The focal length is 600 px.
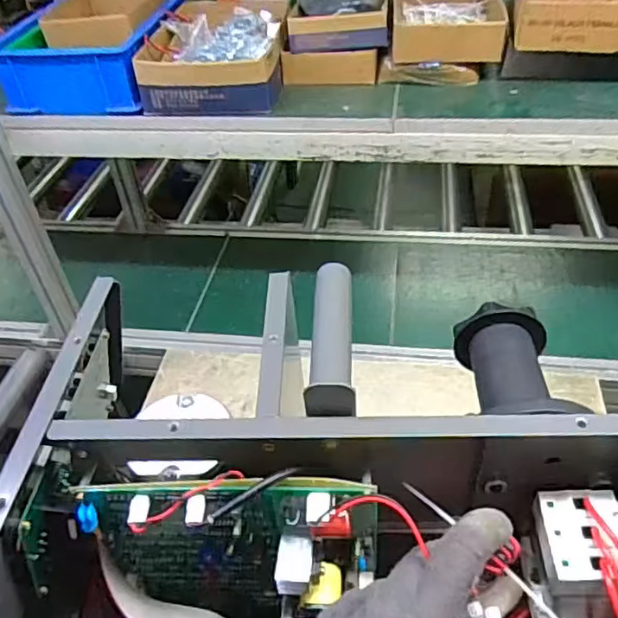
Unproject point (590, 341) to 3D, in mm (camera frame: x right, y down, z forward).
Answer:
(486, 57, 1029)

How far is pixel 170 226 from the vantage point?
4.440ft

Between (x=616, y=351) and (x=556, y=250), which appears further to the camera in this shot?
(x=556, y=250)

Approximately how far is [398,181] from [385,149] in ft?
2.69

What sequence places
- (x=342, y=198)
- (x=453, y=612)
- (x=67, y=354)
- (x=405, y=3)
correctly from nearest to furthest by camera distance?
(x=453, y=612) < (x=67, y=354) < (x=405, y=3) < (x=342, y=198)

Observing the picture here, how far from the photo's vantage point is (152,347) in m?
1.04

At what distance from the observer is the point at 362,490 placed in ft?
1.13

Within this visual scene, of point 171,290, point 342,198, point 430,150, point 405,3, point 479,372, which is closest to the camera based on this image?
point 479,372

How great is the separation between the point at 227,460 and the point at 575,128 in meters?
0.59

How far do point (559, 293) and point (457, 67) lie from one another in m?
0.46

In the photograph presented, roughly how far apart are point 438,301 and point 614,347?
1.007ft

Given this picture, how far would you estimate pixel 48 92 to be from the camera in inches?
32.68

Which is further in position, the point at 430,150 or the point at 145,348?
the point at 145,348

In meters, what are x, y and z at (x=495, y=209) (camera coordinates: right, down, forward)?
(0.635, -0.338, 2.035)

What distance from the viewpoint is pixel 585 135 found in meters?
0.72

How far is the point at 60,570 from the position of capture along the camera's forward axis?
1.615 ft

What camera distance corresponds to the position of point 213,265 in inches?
48.64

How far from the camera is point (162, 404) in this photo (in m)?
0.43

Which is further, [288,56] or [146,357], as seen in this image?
[146,357]

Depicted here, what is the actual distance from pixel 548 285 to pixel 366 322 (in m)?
0.34

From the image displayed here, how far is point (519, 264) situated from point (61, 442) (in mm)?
986

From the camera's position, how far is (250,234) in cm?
132.1

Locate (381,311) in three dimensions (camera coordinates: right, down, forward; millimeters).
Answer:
(134, 5, 1098)
